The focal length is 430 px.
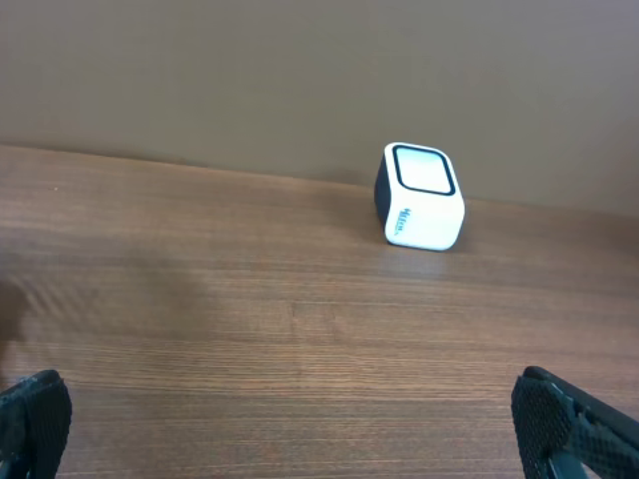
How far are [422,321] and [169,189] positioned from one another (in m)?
0.338

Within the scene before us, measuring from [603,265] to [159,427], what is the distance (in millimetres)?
578

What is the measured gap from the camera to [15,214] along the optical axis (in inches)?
16.47

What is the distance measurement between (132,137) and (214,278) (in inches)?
11.80

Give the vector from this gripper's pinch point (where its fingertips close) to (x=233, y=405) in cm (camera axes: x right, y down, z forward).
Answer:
(-5.1, 7.7, 19.1)

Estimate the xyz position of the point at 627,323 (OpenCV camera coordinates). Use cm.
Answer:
(32.5, 8.9, 47.2)

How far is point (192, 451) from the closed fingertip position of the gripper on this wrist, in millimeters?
195

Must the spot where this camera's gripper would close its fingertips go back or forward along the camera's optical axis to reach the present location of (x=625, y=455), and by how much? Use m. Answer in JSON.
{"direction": "back", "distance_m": 0.028}

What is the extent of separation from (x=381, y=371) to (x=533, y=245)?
1.182 feet

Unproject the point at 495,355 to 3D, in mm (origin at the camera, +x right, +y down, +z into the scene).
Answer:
(154, 102, 386)

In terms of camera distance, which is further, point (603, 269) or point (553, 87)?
point (553, 87)

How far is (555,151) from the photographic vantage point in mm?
681

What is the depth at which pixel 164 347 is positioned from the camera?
0.314m

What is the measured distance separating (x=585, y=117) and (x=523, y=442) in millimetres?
700

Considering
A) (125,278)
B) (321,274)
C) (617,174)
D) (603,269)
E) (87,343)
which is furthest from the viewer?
(617,174)

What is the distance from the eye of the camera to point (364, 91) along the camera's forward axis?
23.21 inches

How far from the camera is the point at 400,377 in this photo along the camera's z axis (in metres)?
0.340

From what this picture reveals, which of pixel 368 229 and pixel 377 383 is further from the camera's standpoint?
pixel 368 229

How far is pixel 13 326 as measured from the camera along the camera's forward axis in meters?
0.301

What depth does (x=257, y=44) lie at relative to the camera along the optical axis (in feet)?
1.762

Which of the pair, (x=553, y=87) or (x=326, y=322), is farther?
(x=553, y=87)

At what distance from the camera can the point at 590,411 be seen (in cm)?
7.6

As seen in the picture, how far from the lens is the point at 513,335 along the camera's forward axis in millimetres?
415

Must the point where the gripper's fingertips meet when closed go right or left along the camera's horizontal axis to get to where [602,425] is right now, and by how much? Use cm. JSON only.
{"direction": "right", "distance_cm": 5.3}

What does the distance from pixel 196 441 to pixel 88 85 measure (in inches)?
18.80

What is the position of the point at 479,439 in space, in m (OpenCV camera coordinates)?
(0.111, 0.139, 0.305)

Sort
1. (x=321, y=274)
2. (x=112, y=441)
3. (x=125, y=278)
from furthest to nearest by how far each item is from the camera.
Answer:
(x=321, y=274), (x=125, y=278), (x=112, y=441)
